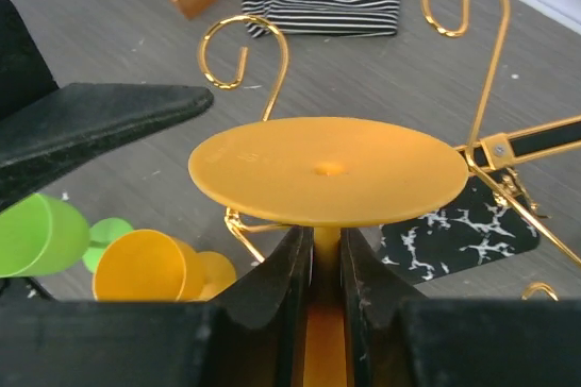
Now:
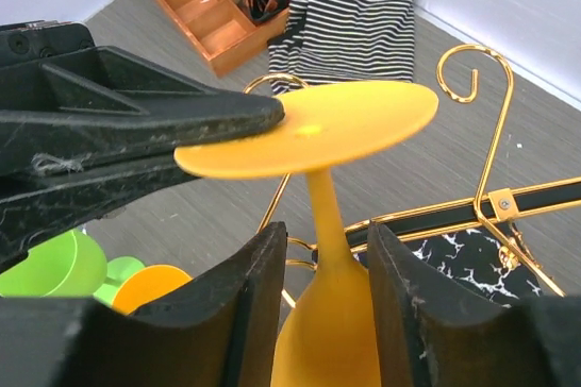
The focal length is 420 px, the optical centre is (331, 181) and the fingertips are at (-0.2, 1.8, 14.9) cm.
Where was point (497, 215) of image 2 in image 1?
[490, 162]
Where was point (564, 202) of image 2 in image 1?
[563, 144]
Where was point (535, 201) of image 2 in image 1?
[532, 144]
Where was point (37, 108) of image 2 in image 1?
out of view
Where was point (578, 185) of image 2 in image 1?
[579, 125]
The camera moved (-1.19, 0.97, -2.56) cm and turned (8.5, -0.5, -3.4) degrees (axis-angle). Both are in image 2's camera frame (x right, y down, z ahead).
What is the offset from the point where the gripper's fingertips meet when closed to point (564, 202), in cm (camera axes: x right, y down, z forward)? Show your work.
In image 1: (563, 144)
Lens distortion: small
Corrected for the turn = (563, 144) rotated by (-8.5, 0.5, 3.4) degrees = (568, 220)
Disparity in y = 220 - 202 = 18 px
Pixels from centre = 220 - 181 = 39 px
Depth = (focal length × move down - pixels from centre × move ahead) / disparity = (420 × 0.97 - 39 × (-2.56)) / 18 = (407.4 - (-99.84)) / 18 = 507.24 / 18 = 28.2 cm
Right of the camera ≈ 15.8 cm
Down from the camera ≈ 1.4 cm
From the fingertips = (right, down, depth) - fingertips = (15.8, 1.4, 28.2) - (-0.2, 1.8, 14.9) = (16.0, -0.4, 13.3) cm
Between the fingers? no
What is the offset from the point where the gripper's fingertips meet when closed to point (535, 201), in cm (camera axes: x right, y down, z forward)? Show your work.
In image 1: (532, 144)
Lens distortion: small
Corrected for the turn = (532, 144) rotated by (-8.5, 0.5, 3.4) degrees = (537, 219)
Disparity in y = 219 - 201 = 18 px
Pixels from centre = 219 - 181 = 38 px
Depth = (focal length × move down - pixels from centre × move ahead) / disparity = (420 × 0.97 - 38 × (-2.56)) / 18 = (407.4 - (-97.28)) / 18 = 504.68 / 18 = 28.0 cm
Right of the camera = (x - centre x) × depth / focal length = (535 - 331) × 28.0 / 420 = 13.6 cm
Down from the camera = (y - centre y) × depth / focal length = (201 - 181) × 28.0 / 420 = 1.3 cm
From the fingertips = (right, down, depth) - fingertips = (13.6, 1.3, 28.0) - (-0.2, 1.8, 14.9) = (13.8, -0.5, 13.1) cm
Between the fingers? no
